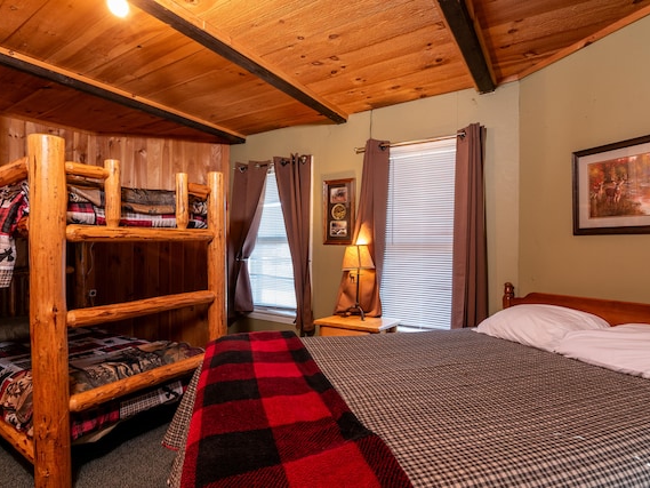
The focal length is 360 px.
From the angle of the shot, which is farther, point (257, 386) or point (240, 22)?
point (240, 22)

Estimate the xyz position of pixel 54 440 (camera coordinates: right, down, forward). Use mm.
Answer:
(-1160, 842, 1569)

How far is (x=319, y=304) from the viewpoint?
11.3 feet

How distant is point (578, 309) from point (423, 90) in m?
1.87

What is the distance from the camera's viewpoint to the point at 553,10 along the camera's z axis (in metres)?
1.83

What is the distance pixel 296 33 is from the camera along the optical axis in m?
2.02

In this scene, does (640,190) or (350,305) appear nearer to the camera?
(640,190)

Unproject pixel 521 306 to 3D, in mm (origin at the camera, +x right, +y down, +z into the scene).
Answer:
(1133, 362, 2062)

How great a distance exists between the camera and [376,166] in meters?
3.04

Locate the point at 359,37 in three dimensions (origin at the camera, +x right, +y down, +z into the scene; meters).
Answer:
(0.20, -1.18, 2.06)

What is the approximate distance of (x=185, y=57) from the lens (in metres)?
2.26

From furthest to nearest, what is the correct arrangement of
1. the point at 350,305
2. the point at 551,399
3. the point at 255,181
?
the point at 255,181
the point at 350,305
the point at 551,399

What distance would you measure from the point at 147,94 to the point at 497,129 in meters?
2.67

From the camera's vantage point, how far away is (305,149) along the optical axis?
11.7ft

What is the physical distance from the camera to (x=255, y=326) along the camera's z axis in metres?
3.89

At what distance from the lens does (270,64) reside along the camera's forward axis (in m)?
2.38

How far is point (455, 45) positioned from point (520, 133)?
82 centimetres

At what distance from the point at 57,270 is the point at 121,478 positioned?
108cm

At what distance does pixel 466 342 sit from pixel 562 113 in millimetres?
1599

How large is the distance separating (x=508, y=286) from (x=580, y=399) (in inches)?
55.2

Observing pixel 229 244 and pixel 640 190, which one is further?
pixel 229 244

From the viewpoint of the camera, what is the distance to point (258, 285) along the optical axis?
3925mm

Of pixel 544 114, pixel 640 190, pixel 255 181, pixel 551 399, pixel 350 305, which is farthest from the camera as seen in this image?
pixel 255 181
